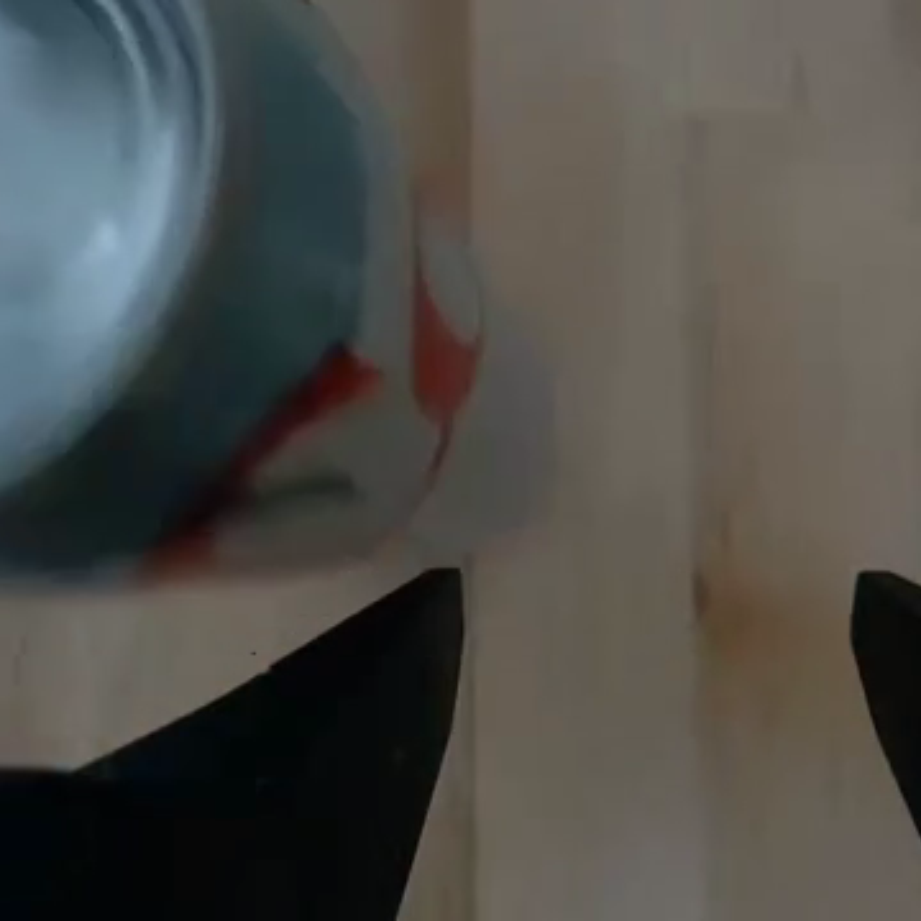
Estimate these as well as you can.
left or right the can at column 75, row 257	left
